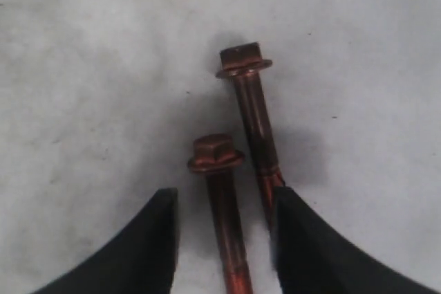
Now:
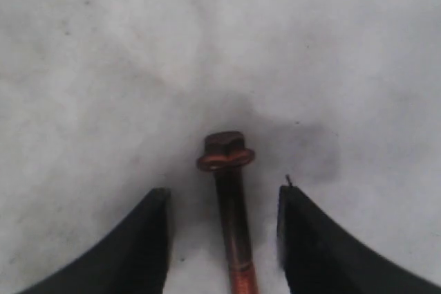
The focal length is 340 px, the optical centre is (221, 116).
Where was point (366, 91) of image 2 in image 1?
out of view
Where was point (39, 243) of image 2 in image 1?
[96, 142]
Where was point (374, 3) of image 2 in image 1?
out of view
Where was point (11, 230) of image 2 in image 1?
[70, 131]
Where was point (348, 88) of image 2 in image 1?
out of view
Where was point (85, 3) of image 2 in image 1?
out of view
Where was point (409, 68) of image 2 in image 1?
out of view
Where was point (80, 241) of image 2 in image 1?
[131, 140]
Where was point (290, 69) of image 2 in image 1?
out of view
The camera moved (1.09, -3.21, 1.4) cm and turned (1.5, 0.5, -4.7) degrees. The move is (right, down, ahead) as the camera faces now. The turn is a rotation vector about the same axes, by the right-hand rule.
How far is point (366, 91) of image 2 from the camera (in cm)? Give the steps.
In image 1: out of view, so can't triangulate
Estimated depth ~ 13.8 cm
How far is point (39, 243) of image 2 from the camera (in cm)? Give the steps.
In image 1: (96, 142)
Lens distortion: small
Corrected for the turn = (96, 142) rotated by (-1.5, -0.5, 4.7) degrees = (90, 141)
Parallax in y = 141 - 243 = -102 px
Pixels from centre = 141 - 116 = 25 px
Depth = (focal length * move down - pixels from centre * move ahead) / parallax = (340 * (-3.21) - 25 * 1.4) / (-102) = (-1091.4 - 35) / (-102) = -1126.4 / (-102) = 11.0 cm
